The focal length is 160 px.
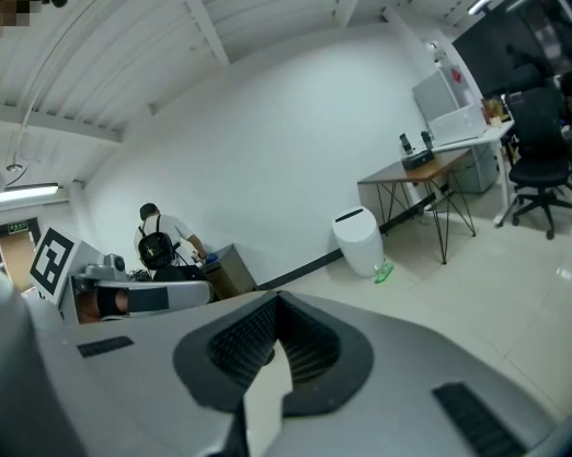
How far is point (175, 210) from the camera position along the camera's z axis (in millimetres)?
1774

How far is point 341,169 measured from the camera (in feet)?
5.623

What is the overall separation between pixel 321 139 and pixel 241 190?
1041 mm

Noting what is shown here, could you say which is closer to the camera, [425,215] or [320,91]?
[320,91]

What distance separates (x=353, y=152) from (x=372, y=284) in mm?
1367

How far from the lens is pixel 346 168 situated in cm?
171.2

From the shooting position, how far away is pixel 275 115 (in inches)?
61.32

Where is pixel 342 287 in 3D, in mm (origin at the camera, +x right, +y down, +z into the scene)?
(525, 556, 1481)

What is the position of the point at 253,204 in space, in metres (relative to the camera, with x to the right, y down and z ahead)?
(-0.356, -0.264, 1.784)

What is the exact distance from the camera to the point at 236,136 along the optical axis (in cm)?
159.9

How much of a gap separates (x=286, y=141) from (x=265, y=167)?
1.168 feet

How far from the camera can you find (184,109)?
1483 mm

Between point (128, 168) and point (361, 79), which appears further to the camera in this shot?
point (128, 168)

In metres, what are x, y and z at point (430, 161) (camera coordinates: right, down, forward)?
(1.169, -0.509, 1.032)

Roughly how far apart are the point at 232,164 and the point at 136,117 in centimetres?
162.9

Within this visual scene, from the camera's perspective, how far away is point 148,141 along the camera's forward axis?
154.7 centimetres

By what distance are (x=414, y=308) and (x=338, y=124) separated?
6.038 ft

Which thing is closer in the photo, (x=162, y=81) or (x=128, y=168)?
(x=162, y=81)

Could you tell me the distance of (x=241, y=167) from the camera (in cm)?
168.4

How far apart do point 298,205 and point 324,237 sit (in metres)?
0.480

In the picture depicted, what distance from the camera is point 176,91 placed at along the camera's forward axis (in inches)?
55.53
